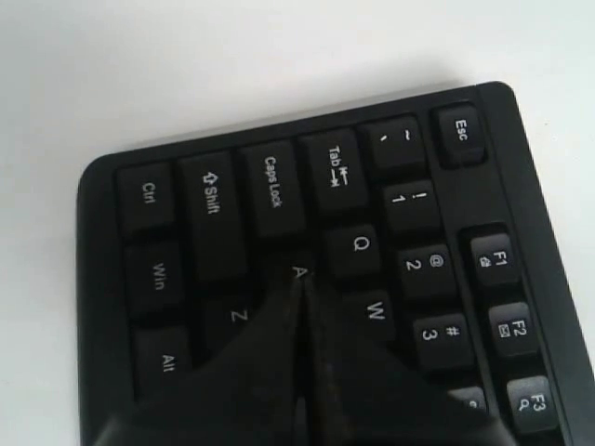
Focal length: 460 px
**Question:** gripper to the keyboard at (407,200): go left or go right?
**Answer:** right

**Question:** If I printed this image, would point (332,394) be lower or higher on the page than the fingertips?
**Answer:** lower

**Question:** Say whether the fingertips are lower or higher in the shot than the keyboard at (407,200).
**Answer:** lower

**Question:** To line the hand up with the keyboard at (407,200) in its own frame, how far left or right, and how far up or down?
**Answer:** right: 3.0 cm, up: 2.9 cm

